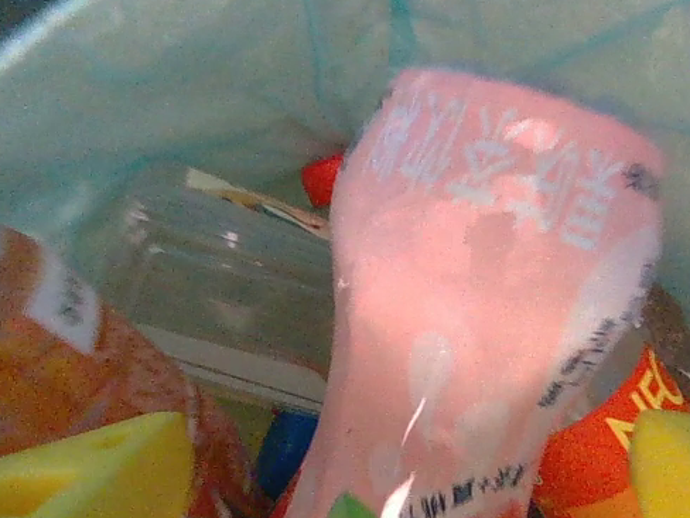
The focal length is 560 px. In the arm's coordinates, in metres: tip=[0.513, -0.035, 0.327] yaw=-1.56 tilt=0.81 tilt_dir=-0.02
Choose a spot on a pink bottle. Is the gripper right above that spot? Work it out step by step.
Pink bottle: pixel (485, 313)
Going straight down, the gripper lands at: (410, 439)
Error right in the picture ~ 0.012 m
Error up in the picture ~ 0.020 m
Picture right, in the arm's axes = (cos(yaw), sin(yaw)) = (cos(-1.56), sin(-1.56)) = (0.011, -1.000)
Picture up, in the arm's axes = (-sin(yaw), cos(yaw)) = (1.000, 0.011)
Move = error right * picture right + error up * picture up = 0.012 * (0.011, -1.000) + 0.020 * (1.000, 0.011) = (0.020, -0.012) m
New position = tip + move = (0.513, -0.035) + (0.020, -0.012) = (0.533, -0.047) m
Distance to move = sqrt(0.020**2 + (-0.012)**2) = 0.023 m
Lined up (within 0.02 m)? 0.023 >= 0.02, so no
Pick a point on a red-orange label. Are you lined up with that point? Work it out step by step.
Red-orange label: pixel (612, 440)
Going straight down, the gripper lands at: (410, 439)
Error right in the picture ~ 0.056 m
Error up in the picture ~ -0.002 m
Picture right, in the arm's axes = (cos(yaw), sin(yaw)) = (cos(-1.56), sin(-1.56)) = (0.011, -1.000)
Picture up, in the arm's axes = (-sin(yaw), cos(yaw)) = (1.000, 0.011)
Move = error right * picture right + error up * picture up = 0.056 * (0.011, -1.000) + (-0.002) * (1.000, 0.011) = (-0.001, -0.056) m
New position = tip + move = (0.513, -0.035) + (-0.001, -0.056) = (0.512, -0.091) m
Distance to move = sqrt((-0.001)**2 + (-0.056)**2) = 0.056 m
Lined up (within 0.02 m)? 0.056 >= 0.02, so no
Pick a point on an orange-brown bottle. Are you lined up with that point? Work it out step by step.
Orange-brown bottle: pixel (33, 327)
Going straight down, the gripper lands at: (410, 439)
Error right in the picture ~ -0.063 m
Error up in the picture ~ 0.018 m
Picture right, in the arm's axes = (cos(yaw), sin(yaw)) = (cos(-1.56), sin(-1.56)) = (0.011, -1.000)
Picture up, in the arm's axes = (-sin(yaw), cos(yaw)) = (1.000, 0.011)
Move = error right * picture right + error up * picture up = -0.063 * (0.011, -1.000) + 0.018 * (1.000, 0.011) = (0.017, 0.063) m
New position = tip + move = (0.513, -0.035) + (0.017, 0.063) = (0.530, 0.028) m
Distance to move = sqrt(0.017**2 + 0.063**2) = 0.065 m
Lined up (within 0.02 m)? 0.065 >= 0.02, so no
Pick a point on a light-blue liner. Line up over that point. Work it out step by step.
Light-blue liner: pixel (542, 2)
Going straight down, the gripper lands at: (410, 439)
Error right in the picture ~ 0.039 m
Error up in the picture ~ 0.116 m
Picture right, in the arm's axes = (cos(yaw), sin(yaw)) = (cos(-1.56), sin(-1.56)) = (0.011, -1.000)
Picture up, in the arm's axes = (-sin(yaw), cos(yaw)) = (1.000, 0.011)
Move = error right * picture right + error up * picture up = 0.039 * (0.011, -1.000) + 0.116 * (1.000, 0.011) = (0.116, -0.038) m
New position = tip + move = (0.513, -0.035) + (0.116, -0.038) = (0.629, -0.073) m
Distance to move = sqrt(0.116**2 + (-0.038)**2) = 0.122 m
Lined up to begin with (within 0.02 m)? 0.122 >= 0.02, so no
